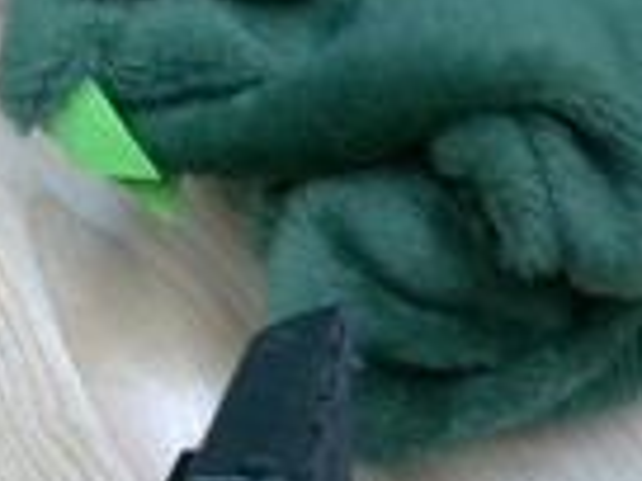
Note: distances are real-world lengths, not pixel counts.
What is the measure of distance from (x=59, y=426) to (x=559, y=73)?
0.319 ft

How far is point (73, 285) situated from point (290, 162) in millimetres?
57

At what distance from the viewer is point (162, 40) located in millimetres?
150

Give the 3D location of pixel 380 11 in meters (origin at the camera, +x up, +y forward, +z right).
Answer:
(0.031, 0.142, 0.008)

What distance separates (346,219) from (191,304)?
47 mm

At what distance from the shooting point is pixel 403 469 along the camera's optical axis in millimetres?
163

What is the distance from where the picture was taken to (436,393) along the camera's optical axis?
5.63 inches

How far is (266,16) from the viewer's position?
6.21 inches

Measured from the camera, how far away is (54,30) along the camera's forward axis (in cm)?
14.9

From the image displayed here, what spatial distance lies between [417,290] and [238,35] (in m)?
0.047

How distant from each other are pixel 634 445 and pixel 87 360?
9.2 centimetres

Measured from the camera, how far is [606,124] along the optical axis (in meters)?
0.125

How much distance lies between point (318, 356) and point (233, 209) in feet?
0.327

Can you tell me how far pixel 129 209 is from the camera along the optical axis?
0.190m

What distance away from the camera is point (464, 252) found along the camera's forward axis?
0.138m

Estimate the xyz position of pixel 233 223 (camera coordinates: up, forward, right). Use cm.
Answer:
(0.3, 18.8, -1.5)

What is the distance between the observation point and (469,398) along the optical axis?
143mm

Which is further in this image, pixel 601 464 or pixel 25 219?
pixel 25 219

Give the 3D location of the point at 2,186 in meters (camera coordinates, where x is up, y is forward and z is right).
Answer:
(0.009, 0.193, -0.056)
